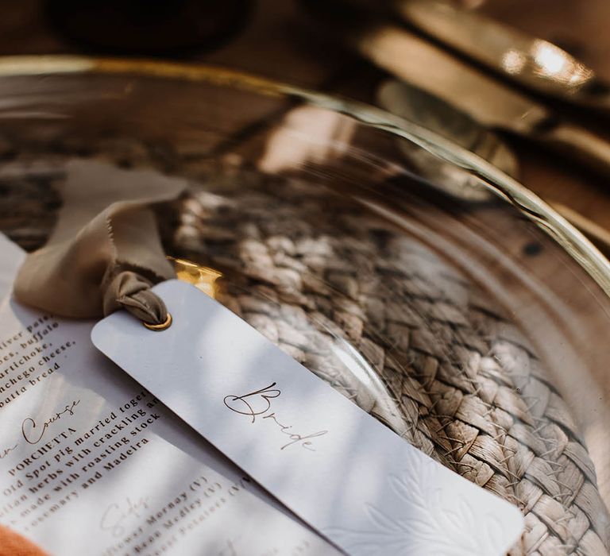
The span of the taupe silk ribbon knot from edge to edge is 1.5 in.
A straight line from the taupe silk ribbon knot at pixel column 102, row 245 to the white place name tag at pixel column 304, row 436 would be 2.6 in long.
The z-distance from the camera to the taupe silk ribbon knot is 10.3 in.
